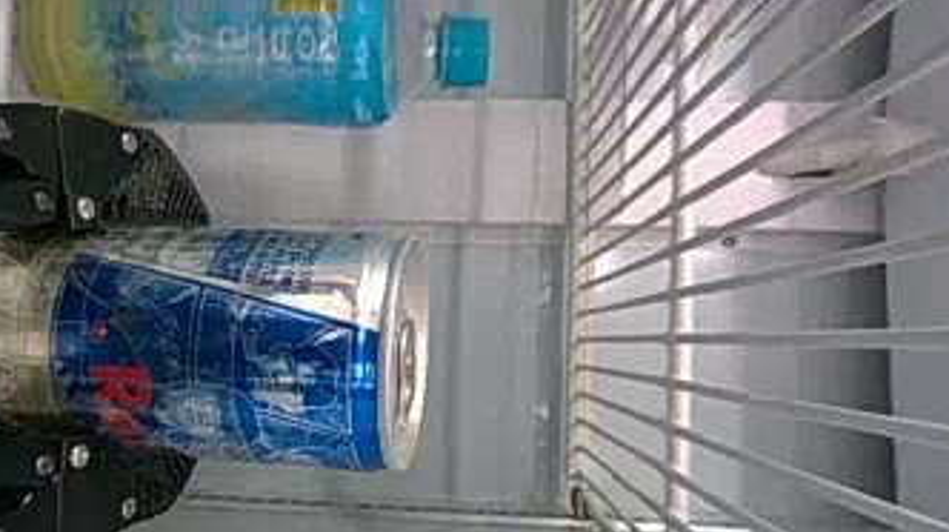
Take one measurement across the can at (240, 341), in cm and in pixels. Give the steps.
Actual size ≈ 4.9 cm
Endpoints: (240, 230), (240, 456)
Size in the image = 456 - 230 = 226 px
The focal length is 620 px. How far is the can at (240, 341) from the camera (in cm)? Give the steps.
Depth = focal length · actual size / size in the image = 620 · 4.9 / 226 = 13.4 cm
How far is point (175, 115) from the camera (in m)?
0.285
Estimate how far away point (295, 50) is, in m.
0.257
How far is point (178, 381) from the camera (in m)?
0.127
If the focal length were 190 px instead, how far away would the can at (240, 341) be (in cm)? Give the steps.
Depth = focal length · actual size / size in the image = 190 · 4.9 / 226 = 4.1 cm
